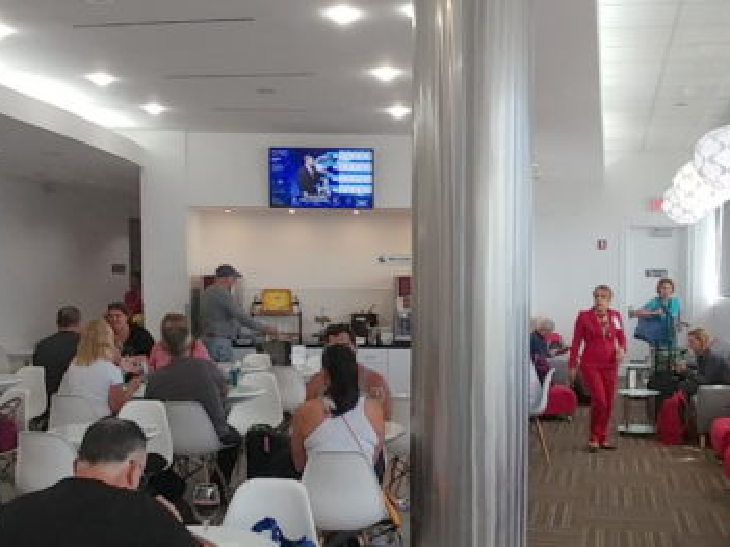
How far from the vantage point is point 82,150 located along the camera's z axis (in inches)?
409

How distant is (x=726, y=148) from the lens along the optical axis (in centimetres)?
669

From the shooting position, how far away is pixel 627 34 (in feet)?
25.7

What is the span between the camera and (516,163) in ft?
15.7

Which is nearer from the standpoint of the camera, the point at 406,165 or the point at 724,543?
the point at 724,543

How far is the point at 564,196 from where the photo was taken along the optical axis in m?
14.8

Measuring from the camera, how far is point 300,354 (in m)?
8.62

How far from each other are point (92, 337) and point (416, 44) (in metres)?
2.96

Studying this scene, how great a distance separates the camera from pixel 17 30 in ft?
23.2

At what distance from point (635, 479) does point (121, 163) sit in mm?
6994

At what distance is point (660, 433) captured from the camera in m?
9.13

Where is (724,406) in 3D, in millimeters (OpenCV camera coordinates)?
(3441, 1269, 8264)

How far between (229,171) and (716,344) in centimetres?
648

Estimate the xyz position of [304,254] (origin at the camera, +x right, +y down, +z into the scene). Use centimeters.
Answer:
(-70, -22, 1211)

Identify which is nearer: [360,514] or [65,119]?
[360,514]

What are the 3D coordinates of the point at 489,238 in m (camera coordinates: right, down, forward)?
(0.67, -0.18, 4.73)

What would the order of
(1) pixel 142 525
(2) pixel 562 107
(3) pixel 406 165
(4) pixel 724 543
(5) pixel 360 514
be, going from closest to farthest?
(1) pixel 142 525 < (5) pixel 360 514 < (4) pixel 724 543 < (2) pixel 562 107 < (3) pixel 406 165

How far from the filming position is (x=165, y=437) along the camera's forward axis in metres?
5.78

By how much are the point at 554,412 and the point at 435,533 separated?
589 centimetres

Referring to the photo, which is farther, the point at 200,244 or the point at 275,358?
the point at 200,244

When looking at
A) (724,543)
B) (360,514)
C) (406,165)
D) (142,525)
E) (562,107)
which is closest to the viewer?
(142,525)

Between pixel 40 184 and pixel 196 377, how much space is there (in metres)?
9.14

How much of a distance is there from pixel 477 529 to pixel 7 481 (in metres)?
4.25
